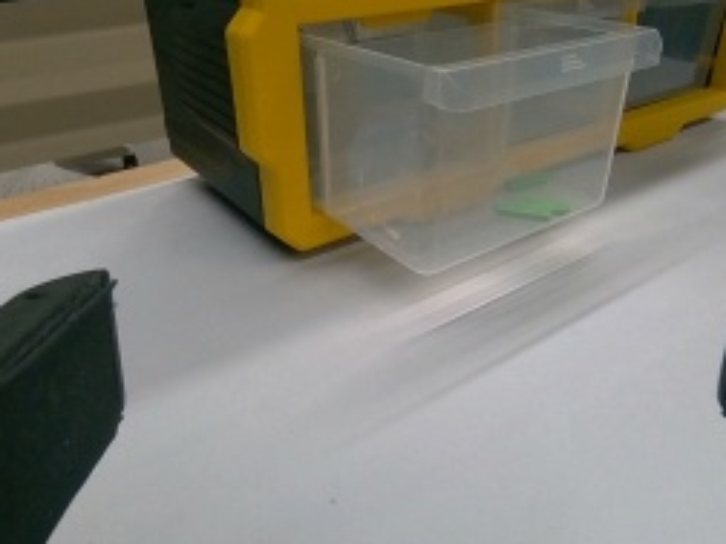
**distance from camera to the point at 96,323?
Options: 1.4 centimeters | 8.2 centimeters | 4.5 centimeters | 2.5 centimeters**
8.2 centimeters

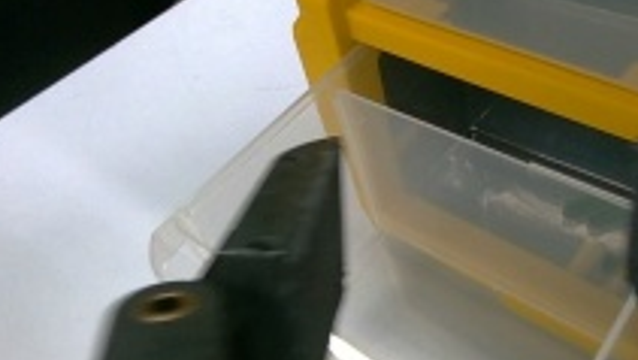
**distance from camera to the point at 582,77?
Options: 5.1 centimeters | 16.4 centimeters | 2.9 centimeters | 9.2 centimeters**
16.4 centimeters

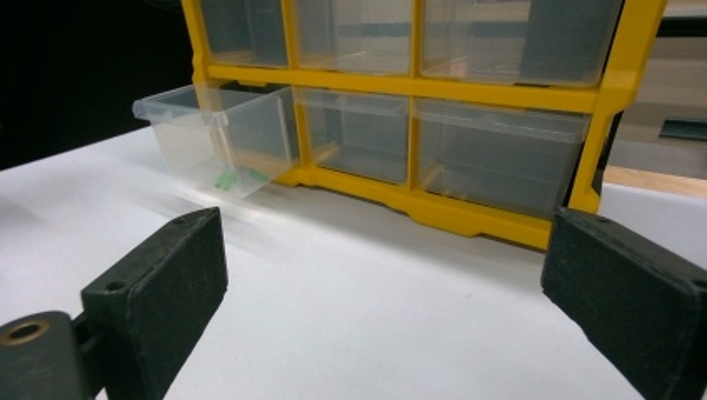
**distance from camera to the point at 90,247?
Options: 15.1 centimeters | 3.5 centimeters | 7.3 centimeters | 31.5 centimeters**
31.5 centimeters

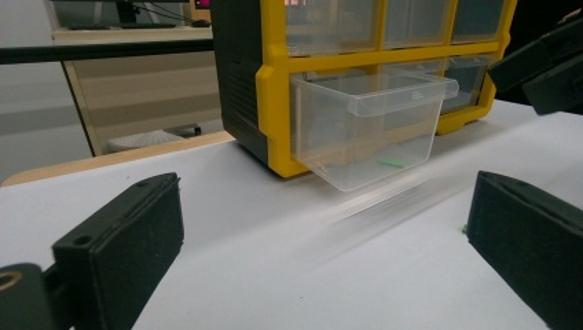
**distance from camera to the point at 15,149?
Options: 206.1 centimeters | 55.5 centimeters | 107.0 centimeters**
107.0 centimeters

